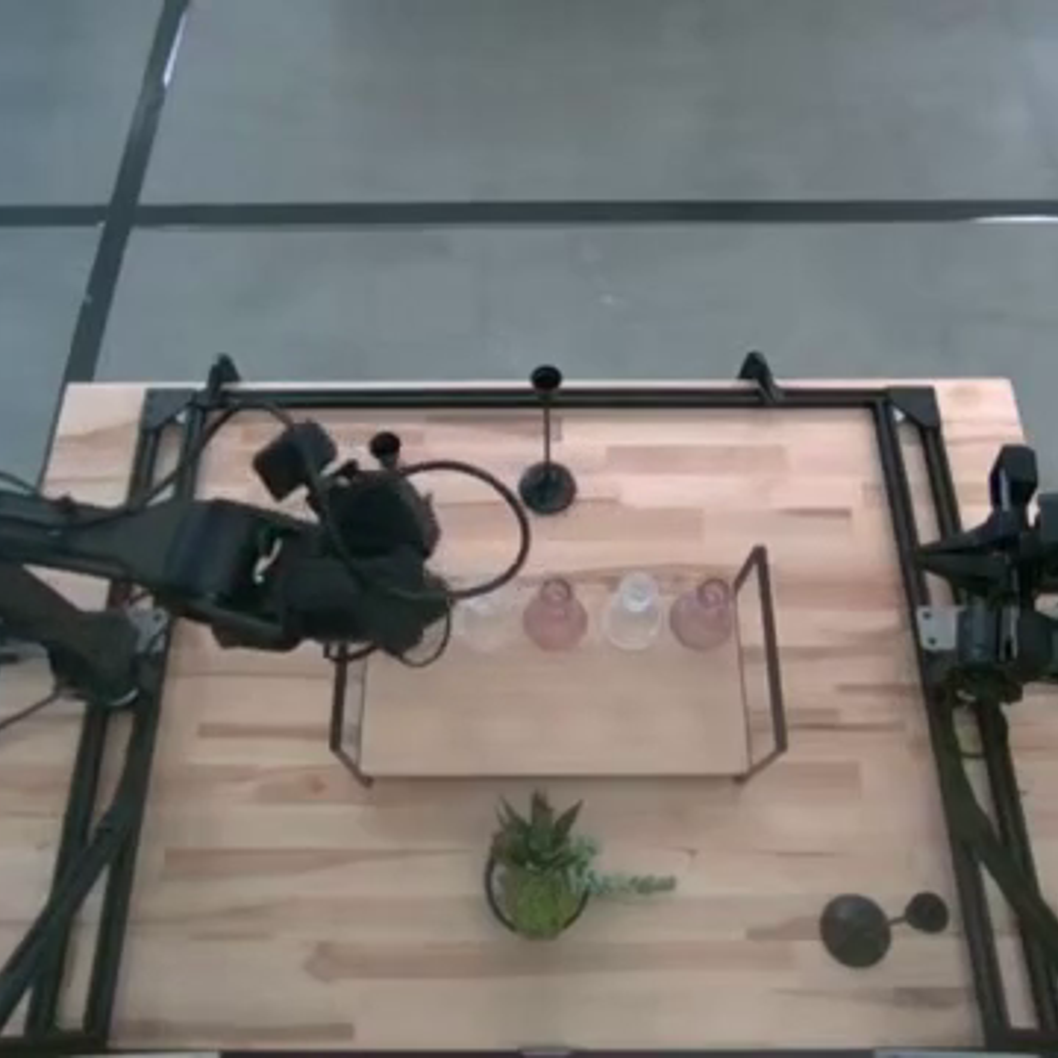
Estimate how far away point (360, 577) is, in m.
0.588
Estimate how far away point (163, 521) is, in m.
0.601
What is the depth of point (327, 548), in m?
0.673
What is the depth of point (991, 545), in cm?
75.9
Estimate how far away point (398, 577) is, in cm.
61.5
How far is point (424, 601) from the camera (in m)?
0.723
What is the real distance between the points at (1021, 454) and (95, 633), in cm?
84.1
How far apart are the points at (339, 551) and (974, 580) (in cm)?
51.4
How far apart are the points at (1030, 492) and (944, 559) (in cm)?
9.0
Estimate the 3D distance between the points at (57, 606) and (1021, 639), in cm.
79.9
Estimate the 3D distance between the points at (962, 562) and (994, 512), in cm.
4.7
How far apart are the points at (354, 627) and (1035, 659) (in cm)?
50.4
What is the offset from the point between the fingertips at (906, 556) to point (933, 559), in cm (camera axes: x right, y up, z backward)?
1.6, -0.2, 1.5
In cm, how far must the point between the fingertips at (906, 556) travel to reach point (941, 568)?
2.9
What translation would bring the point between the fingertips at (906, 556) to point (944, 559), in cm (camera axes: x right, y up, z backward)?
2.4, -0.2, 1.8
